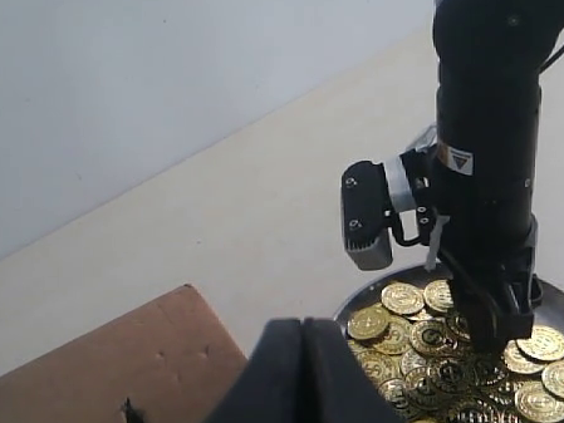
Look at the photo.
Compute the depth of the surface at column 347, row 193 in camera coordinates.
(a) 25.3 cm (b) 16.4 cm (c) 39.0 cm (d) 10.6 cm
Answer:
c
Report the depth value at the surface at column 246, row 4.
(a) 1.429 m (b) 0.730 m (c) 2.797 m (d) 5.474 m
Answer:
b
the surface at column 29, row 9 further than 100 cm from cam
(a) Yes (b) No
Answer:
b
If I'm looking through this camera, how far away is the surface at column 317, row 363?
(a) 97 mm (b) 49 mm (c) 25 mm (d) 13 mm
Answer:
a
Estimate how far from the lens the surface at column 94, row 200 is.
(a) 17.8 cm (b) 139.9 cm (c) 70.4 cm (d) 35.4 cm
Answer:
c
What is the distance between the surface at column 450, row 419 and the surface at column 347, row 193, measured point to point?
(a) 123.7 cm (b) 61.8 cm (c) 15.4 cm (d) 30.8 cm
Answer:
c
